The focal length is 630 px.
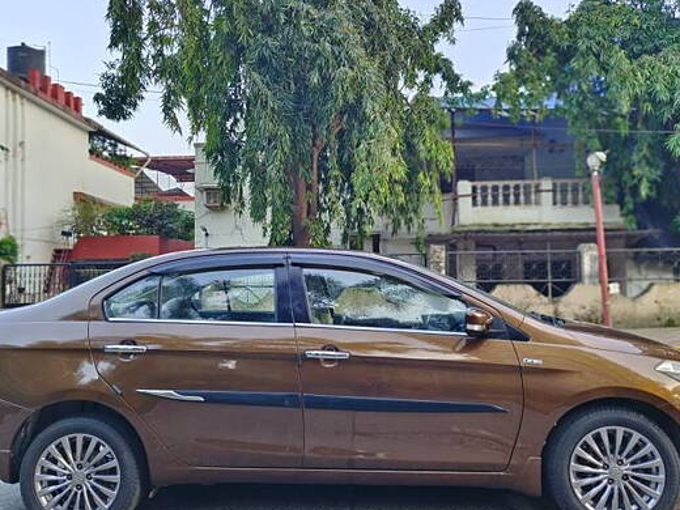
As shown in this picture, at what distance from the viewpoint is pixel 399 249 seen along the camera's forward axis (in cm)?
1787

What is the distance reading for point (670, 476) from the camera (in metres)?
3.38

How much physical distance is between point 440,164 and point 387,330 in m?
10.0

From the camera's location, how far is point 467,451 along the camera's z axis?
135 inches

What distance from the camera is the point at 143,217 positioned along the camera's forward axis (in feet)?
76.2

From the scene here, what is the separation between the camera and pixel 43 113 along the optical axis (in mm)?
21874

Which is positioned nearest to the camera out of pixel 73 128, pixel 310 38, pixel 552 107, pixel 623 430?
pixel 623 430

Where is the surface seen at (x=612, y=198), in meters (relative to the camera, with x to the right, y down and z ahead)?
(6.85, -1.42, 15.87)

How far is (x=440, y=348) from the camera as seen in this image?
138 inches

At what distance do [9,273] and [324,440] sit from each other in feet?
43.6

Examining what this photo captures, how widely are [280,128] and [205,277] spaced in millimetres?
7325

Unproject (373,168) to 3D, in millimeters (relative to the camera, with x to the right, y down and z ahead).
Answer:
(569, -1483, 10788)

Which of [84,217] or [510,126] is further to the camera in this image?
[84,217]

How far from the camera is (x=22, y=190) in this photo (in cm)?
2034

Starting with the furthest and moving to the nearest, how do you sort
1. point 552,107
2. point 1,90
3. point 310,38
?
1. point 1,90
2. point 552,107
3. point 310,38

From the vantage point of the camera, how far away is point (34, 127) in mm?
21196

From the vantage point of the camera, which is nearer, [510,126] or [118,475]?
[118,475]

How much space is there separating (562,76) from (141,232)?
1531 centimetres

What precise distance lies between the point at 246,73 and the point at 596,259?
8.85 meters

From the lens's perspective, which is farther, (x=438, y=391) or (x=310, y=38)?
(x=310, y=38)

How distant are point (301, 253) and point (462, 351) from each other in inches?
43.7

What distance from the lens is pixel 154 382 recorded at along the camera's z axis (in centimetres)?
351

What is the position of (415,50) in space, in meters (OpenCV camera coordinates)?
(1.50, -4.07, 12.66)
